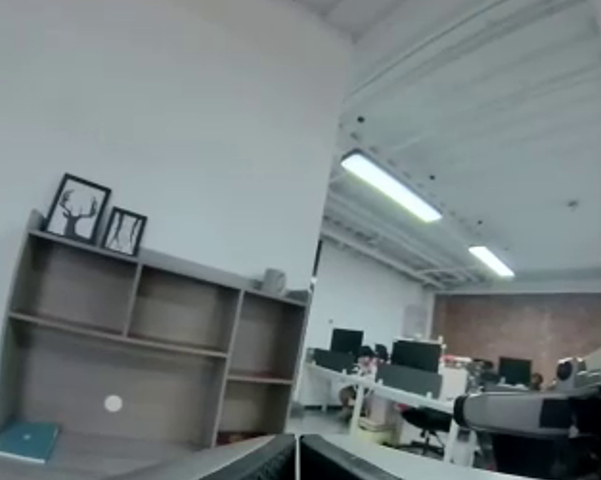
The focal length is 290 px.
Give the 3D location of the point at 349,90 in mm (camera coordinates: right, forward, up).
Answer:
(357, 2077, 1107)

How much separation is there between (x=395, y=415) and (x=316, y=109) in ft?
10.837

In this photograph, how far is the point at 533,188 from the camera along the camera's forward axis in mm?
2484

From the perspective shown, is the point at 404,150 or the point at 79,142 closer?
the point at 79,142

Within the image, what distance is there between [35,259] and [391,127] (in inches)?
96.49

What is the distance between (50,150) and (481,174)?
311.0 centimetres

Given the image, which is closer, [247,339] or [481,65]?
[247,339]

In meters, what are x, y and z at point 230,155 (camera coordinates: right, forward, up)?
(-0.257, 1.071, 0.320)

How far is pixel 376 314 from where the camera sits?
471.0 centimetres

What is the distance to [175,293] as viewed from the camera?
869 millimetres

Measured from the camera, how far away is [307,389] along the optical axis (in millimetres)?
3943

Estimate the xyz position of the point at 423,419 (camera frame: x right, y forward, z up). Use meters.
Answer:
(1.398, 2.660, -1.932)

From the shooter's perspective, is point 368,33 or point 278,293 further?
point 368,33

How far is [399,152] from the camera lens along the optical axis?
261.4 cm

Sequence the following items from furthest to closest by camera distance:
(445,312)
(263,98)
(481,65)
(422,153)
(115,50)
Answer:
(445,312) > (422,153) > (481,65) > (263,98) > (115,50)

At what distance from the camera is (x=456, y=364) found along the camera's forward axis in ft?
7.994

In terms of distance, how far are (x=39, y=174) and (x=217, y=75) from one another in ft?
2.444

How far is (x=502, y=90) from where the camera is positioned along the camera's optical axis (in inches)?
66.57

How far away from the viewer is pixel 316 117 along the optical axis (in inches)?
53.41

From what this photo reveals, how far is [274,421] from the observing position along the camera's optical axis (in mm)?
906

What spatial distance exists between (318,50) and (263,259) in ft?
3.872

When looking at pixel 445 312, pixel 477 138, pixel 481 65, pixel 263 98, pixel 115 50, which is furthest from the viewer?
pixel 445 312

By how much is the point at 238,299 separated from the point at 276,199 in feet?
1.503
